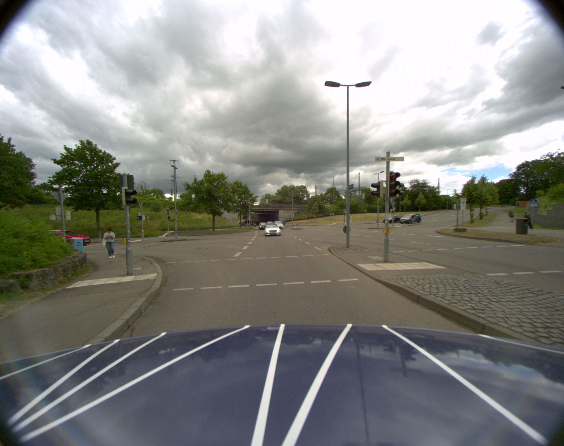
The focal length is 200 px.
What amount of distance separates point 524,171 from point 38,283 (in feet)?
345

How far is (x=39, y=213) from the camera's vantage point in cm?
3346

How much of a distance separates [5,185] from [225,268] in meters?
35.0

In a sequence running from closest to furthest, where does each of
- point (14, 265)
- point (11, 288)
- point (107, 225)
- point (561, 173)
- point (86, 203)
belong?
point (11, 288) → point (14, 265) → point (86, 203) → point (107, 225) → point (561, 173)

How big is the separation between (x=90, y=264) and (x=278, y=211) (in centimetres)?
6138

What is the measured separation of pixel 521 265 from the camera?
6.08m

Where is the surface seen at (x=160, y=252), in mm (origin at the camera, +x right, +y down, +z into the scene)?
(-8631, 1912, 13952)

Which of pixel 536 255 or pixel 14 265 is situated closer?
pixel 14 265

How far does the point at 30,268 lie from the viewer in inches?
204

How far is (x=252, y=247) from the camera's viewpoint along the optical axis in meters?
14.4

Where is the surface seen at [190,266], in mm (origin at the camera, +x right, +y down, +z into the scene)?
(-4076, 1800, 8699)

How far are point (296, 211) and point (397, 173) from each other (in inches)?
2546

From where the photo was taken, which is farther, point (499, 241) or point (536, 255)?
point (499, 241)

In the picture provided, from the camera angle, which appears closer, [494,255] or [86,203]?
[494,255]

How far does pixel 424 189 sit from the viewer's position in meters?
78.6

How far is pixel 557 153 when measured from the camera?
183ft

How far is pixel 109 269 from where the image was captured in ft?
27.2

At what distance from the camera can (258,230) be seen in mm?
39696

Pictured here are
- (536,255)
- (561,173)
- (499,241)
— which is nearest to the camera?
(536,255)

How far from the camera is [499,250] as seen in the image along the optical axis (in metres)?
8.41

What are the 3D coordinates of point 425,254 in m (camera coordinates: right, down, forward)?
(6.01, 1.25, 8.37)

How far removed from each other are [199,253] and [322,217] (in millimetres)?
53186

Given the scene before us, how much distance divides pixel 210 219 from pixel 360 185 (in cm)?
5865
